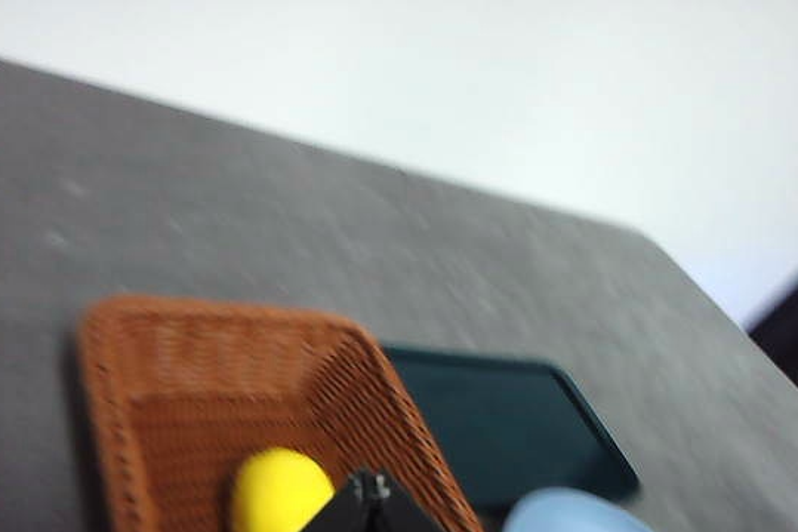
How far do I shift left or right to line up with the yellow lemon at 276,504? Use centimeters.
4.7 centimetres left
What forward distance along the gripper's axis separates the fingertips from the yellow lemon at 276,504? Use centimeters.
17.0 centimetres
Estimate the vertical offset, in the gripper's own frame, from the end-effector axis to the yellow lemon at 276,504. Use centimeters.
11.3 centimetres down
